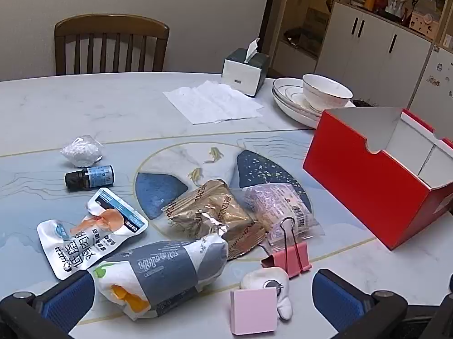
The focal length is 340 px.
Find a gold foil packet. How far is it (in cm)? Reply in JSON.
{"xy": [208, 214], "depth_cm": 36.0}
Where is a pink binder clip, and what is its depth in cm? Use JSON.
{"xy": [289, 253], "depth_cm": 37.3}
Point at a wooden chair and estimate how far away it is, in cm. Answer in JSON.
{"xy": [112, 26], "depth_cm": 119.1}
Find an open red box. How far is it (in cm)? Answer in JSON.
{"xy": [384, 194], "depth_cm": 42.4}
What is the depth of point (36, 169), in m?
0.437
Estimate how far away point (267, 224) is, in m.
0.398
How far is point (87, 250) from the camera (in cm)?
33.7
